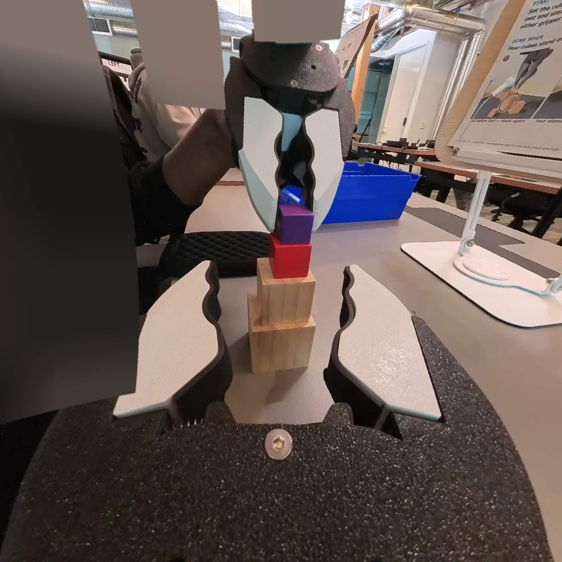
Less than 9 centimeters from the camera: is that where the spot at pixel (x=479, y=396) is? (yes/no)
Yes.
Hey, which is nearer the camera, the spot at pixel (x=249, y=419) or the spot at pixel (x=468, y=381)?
The spot at pixel (x=468, y=381).
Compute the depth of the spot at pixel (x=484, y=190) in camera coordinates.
Approximately 37.4 centimeters.
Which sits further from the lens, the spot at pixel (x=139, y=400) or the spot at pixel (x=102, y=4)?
The spot at pixel (x=102, y=4).
